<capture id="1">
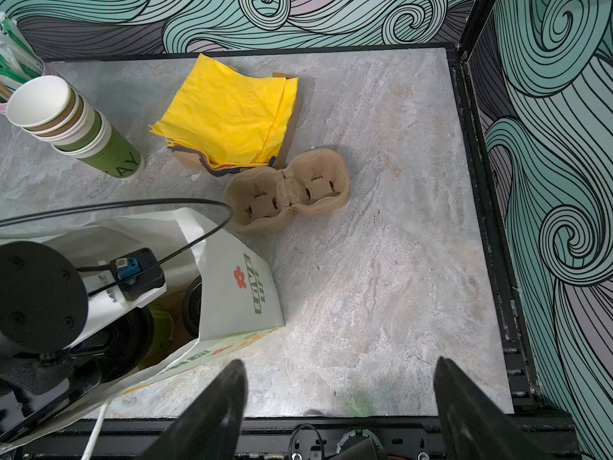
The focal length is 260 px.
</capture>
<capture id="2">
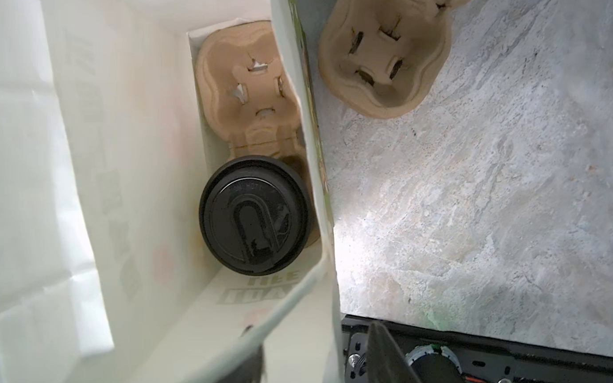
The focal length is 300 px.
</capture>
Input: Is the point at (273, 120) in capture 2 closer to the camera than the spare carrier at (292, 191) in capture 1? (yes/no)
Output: Yes
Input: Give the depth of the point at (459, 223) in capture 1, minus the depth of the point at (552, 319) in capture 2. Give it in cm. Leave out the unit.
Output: 9.5
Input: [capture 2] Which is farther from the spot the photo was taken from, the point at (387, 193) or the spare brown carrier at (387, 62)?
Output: point at (387, 193)
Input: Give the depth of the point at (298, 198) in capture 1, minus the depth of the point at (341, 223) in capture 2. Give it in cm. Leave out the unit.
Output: 9.7
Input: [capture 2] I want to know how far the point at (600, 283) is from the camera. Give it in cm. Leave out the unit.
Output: 36.0
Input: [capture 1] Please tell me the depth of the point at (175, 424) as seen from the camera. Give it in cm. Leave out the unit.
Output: 6.9
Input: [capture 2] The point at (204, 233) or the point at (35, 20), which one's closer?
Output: point at (35, 20)
